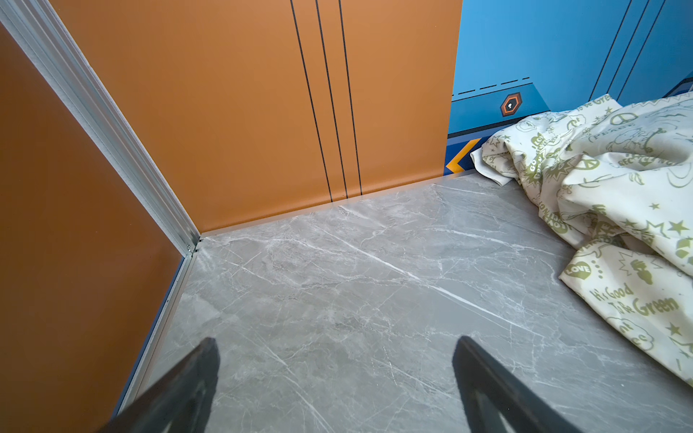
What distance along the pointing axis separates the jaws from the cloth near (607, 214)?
Around 18.5 cm forward.

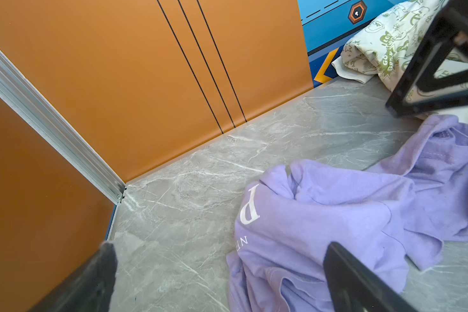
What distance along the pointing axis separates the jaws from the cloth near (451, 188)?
Around 13.3 cm forward.

